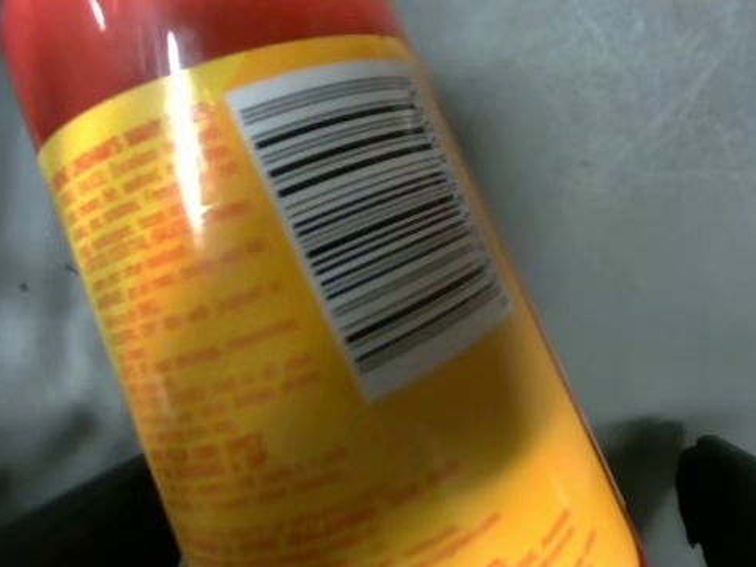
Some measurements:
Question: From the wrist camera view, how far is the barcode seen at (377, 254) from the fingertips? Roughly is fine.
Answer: Something like 5 cm.

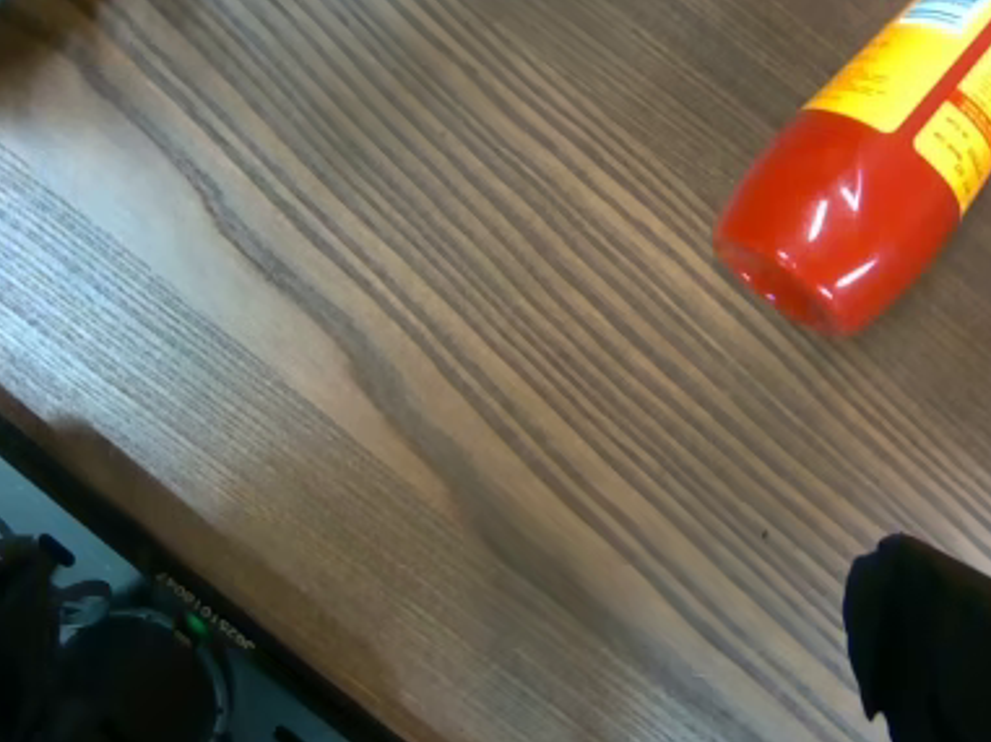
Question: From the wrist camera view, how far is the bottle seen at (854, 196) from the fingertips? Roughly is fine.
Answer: Something like 20 cm.

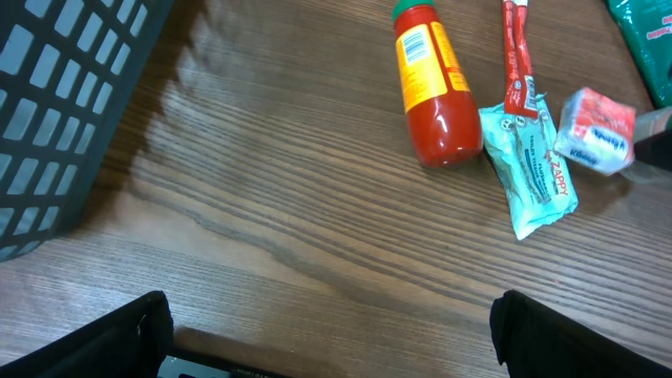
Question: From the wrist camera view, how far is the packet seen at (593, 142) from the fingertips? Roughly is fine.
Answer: Something like 31 cm.

